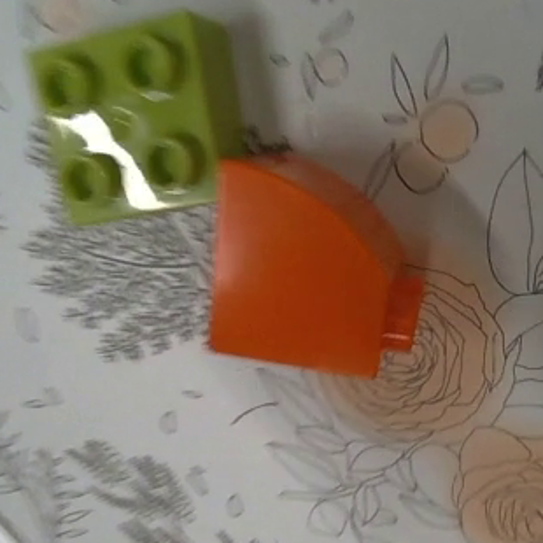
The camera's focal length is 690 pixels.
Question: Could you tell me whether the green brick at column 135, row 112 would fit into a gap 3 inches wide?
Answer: Yep.

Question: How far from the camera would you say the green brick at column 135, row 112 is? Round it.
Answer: Close to 5 inches.

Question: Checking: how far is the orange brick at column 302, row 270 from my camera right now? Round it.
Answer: Close to 4 inches.

